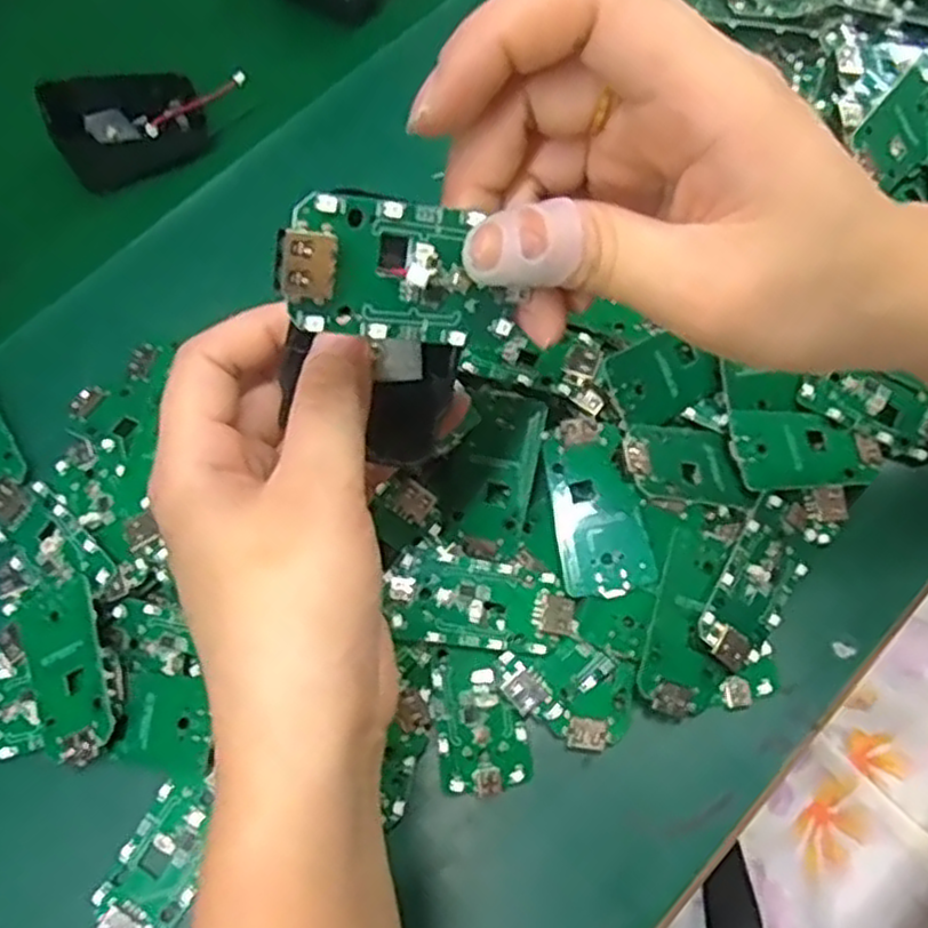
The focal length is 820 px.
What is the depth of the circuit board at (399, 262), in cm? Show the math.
Edges: (274, 276), (516, 304)
Real span ≈ 5.5 cm
Span in the image = √((516 − 274)² + (304 − 276)²) = 244 px
Distance = focal length × real span ÷ span in the image = 820 × 5.5 ÷ 244 = 18.5 cm
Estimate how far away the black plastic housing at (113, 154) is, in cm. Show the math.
Edges: (46, 128), (209, 129)
Real span ≈ 7.8 cm
Span in the image = √((209 − 46)² + (129 − 128)²) = 163 px
Distance = focal length × real span ÷ span in the image = 820 × 7.8 ÷ 163 = 39.2 cm
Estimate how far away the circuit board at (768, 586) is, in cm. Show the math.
Edges: (836, 488), (728, 671)
Real span ≈ 7.6 cm
Span in the image = √((836 − 728)² + (671 − 488)²) = 212 px
Distance = focal length × real span ÷ span in the image = 820 × 7.6 ÷ 212 = 29.4 cm
